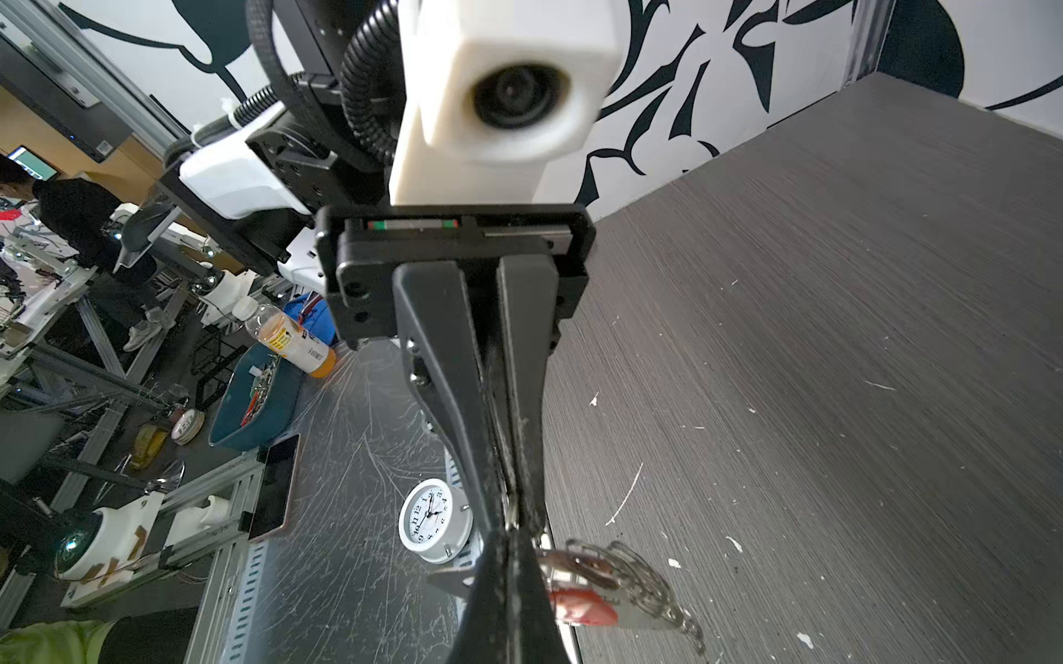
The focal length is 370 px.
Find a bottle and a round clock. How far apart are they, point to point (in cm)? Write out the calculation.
Bottle: pixel (278, 333), depth ≈ 69.3 cm
Round clock: pixel (437, 515), depth ≈ 45.7 cm
Difference in the image plane ≈ 40.0 cm
Depth difference = 69.3 - 45.7 = 23.6 cm
Distance = √(difference in the image plane² + depth difference²) = √(40.0² + 23.6²) = 46.4 cm
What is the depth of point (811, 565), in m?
0.329
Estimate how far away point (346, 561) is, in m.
0.523
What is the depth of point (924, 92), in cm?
54.9
